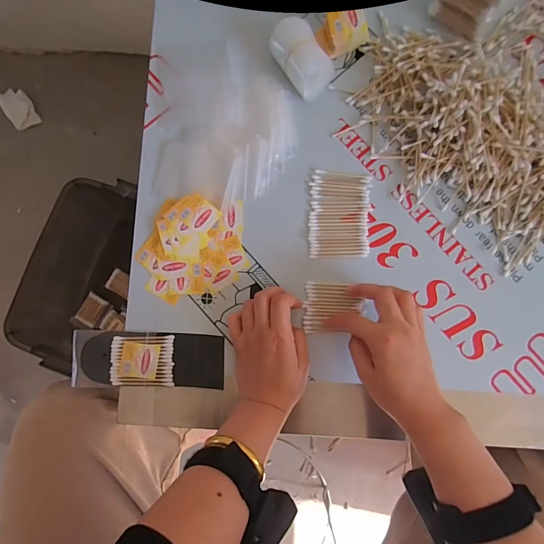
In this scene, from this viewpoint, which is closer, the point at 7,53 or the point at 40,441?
the point at 40,441

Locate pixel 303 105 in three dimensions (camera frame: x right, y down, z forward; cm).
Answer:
(4.0, -21.0, 43.8)

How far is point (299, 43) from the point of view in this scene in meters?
0.41

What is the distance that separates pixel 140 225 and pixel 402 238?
0.33 metres

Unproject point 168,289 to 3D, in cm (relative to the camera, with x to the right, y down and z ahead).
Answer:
(-12.6, 2.1, 42.2)

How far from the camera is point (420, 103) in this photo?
1.376 ft

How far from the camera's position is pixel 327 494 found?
832mm

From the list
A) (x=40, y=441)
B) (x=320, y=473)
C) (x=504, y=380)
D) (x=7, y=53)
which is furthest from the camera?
(x=7, y=53)

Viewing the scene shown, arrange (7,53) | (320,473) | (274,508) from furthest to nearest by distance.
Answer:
(7,53) → (320,473) → (274,508)

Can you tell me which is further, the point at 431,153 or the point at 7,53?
the point at 7,53

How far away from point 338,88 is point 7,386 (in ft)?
3.34

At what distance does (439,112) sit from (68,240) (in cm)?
75.5

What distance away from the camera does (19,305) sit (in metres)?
0.70

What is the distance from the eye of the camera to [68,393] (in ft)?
1.32

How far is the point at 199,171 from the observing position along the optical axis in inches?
16.90

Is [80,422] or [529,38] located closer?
[80,422]

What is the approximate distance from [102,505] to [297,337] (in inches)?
10.59

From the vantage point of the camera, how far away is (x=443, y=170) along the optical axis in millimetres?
420

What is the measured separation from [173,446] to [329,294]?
313 millimetres

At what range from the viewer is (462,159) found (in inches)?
16.27

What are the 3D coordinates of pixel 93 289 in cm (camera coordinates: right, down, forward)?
(-45.4, 4.3, 88.1)

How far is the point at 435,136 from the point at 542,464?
437 mm

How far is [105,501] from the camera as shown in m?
0.36
